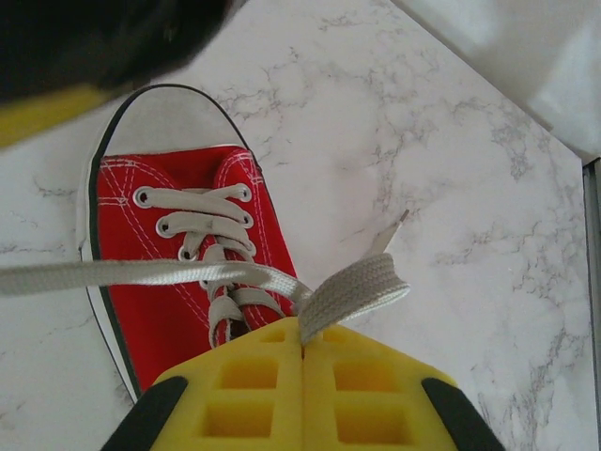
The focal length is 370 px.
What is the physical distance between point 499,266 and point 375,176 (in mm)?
127

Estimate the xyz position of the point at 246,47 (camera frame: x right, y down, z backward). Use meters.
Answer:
(-0.044, -0.148, -0.307)

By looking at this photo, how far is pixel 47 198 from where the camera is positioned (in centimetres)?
17.5

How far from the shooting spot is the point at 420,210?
0.961 feet

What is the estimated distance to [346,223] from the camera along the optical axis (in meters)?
0.251

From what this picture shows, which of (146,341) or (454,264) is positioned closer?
(146,341)

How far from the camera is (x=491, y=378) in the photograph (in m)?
0.235

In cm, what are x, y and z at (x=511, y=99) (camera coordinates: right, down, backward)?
(32.8, -19.3, -56.4)

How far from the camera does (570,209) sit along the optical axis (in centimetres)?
41.4

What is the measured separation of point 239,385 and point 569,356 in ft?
1.009

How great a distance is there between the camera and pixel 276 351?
0.074 m

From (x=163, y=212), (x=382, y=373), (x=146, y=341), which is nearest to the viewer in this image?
(x=382, y=373)

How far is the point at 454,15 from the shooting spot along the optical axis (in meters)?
0.537

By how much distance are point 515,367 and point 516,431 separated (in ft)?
0.138

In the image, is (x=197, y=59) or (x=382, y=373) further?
(x=197, y=59)

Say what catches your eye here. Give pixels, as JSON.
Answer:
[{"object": "sneaker", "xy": [177, 272]}]

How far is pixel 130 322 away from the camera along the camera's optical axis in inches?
5.31

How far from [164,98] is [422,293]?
19.6 cm
